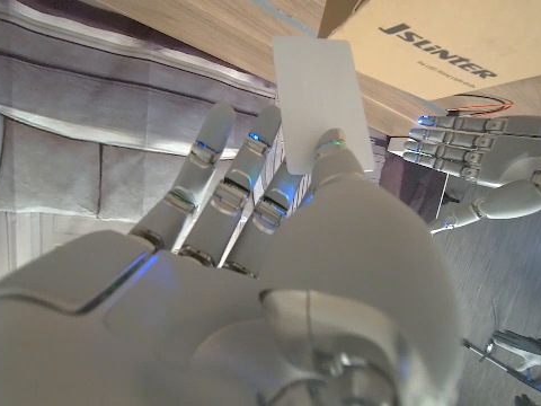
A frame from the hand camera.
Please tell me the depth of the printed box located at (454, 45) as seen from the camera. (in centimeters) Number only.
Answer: 18.8
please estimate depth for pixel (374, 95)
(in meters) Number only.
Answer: 0.541
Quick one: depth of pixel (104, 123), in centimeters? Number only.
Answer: 51.9
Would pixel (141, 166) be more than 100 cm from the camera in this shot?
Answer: No
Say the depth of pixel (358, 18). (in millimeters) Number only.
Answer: 187
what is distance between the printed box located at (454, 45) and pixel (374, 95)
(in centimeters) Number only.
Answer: 37.9
